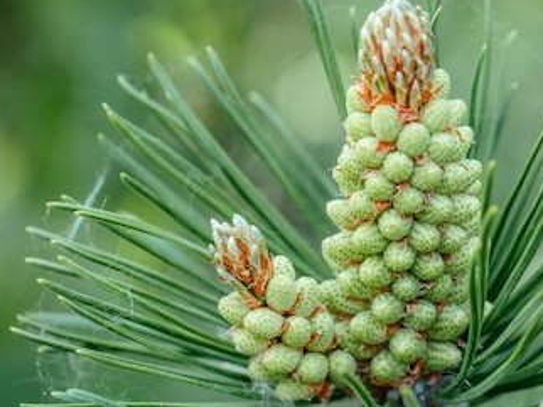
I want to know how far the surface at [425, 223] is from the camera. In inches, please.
9.1in.

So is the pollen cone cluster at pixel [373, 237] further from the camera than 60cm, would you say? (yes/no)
No.

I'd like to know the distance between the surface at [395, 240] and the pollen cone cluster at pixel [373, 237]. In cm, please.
0.3cm.

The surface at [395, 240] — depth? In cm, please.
23.1cm.

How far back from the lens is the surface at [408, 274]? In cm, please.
23.5cm.

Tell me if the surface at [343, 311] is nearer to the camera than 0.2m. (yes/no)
No.

